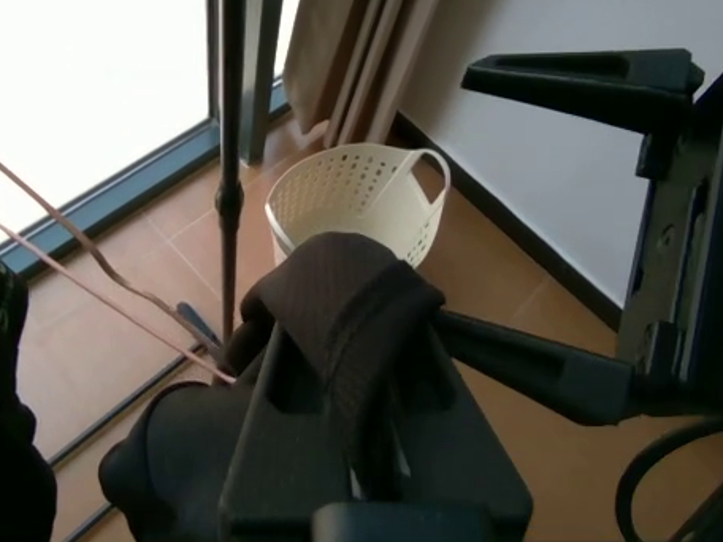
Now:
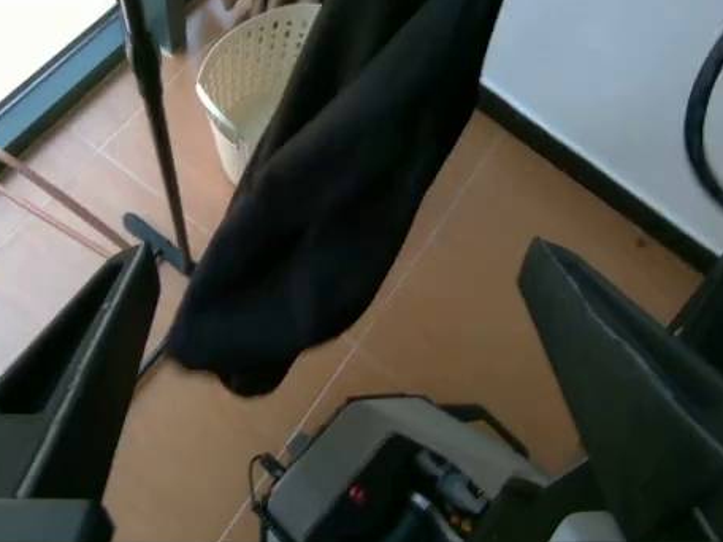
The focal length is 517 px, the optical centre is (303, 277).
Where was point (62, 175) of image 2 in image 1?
[129, 259]
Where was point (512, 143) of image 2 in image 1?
[556, 290]
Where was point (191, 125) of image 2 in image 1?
[253, 230]
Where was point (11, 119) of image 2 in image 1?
[95, 206]
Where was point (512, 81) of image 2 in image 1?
[560, 234]
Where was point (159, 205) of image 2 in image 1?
[213, 299]
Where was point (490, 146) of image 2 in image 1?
[533, 290]
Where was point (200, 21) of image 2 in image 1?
[278, 139]
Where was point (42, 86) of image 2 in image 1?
[130, 179]
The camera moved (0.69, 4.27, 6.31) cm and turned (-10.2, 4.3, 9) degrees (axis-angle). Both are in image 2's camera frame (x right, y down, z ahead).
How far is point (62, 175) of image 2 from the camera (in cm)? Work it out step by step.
In image 1: (129, 259)
Lens distortion: small
Corrected for the turn = (129, 259) rotated by (10.2, -4.3, -9) degrees = (73, 196)
Parallax in y = 196 - 175 = 21 px
Pixels from centre = 196 - 277 = -81 px
Depth = (focal length × move down - pixels from centre × move ahead) / parallax = (517 × 4.27 - (-81) × 6.31) / 21 = (2207.59 - (-511.11)) / 21 = 2718.7 / 21 = 129.5 cm
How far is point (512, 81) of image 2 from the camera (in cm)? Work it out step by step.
In image 1: (560, 234)
Lens distortion: small
Corrected for the turn = (560, 234) rotated by (10.2, -4.3, -9) degrees = (505, 105)
Parallax in y = 105 - 81 = 24 px
Pixels from centre = 105 - 277 = -172 px
Depth = (focal length × move down - pixels from centre × move ahead) / parallax = (517 × 4.27 - (-172) × 6.31) / 24 = (2207.59 - (-1085.32)) / 24 = 3292.91 / 24 = 137.2 cm
